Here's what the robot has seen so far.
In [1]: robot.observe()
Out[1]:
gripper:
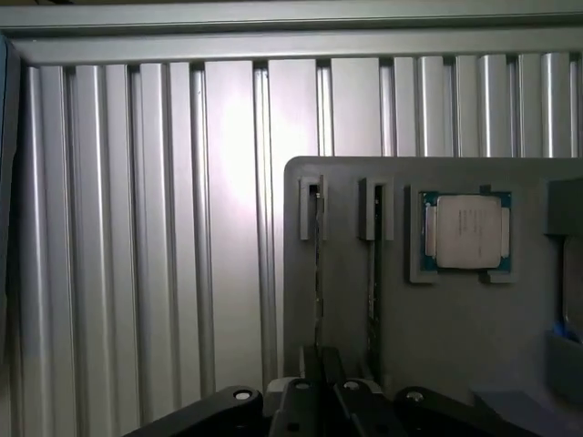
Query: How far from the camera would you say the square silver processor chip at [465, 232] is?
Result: 0.204m, roughly.
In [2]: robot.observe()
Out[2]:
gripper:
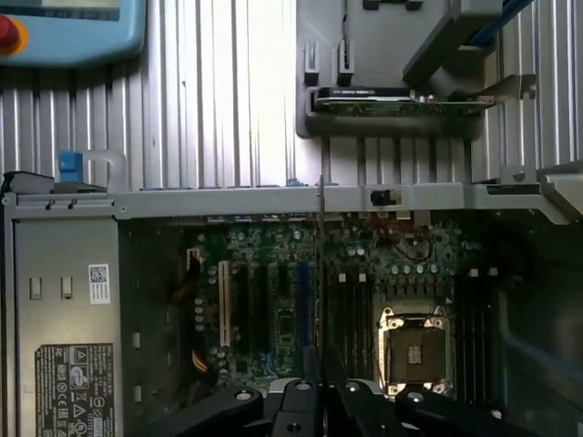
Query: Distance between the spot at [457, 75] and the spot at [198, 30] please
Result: Around 0.293m, point to point.
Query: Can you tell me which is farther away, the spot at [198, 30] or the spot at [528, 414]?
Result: The spot at [198, 30] lies farther out.
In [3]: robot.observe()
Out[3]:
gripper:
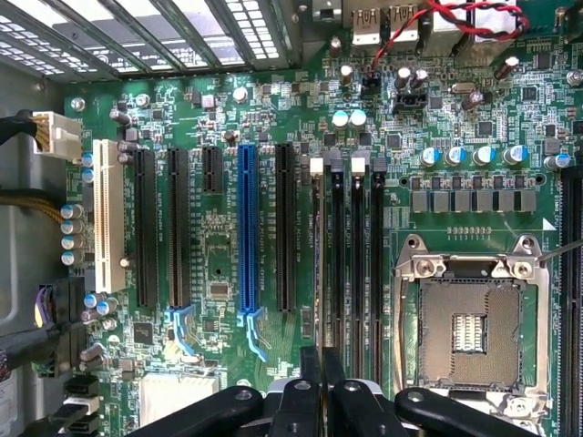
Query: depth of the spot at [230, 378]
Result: Depth: 0.206m.
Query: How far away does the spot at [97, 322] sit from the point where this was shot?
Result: Around 0.217m.
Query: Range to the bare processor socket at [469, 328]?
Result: It's roughly 0.186m from the lens.
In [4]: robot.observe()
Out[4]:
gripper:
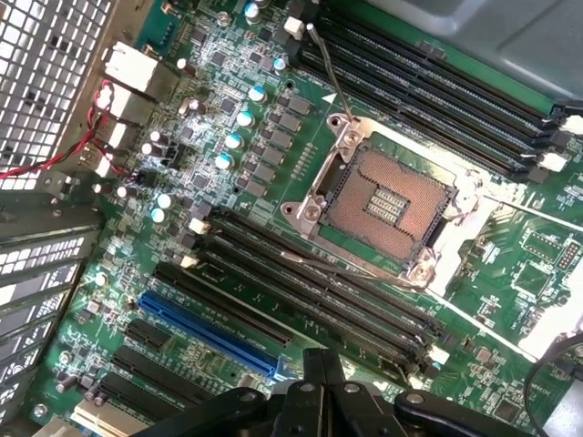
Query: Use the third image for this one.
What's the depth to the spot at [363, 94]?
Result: It's about 0.192m away.
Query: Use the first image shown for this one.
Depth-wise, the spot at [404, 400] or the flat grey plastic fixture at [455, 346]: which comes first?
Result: The spot at [404, 400].
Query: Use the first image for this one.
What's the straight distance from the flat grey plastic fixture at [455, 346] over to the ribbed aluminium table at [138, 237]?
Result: Estimated: 0.209m.
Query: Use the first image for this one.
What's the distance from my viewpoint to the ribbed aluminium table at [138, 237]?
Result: About 0.227m.
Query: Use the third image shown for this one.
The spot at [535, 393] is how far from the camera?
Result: Estimated at 0.182m.
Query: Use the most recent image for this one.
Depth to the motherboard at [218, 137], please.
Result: The depth is 0.208m.
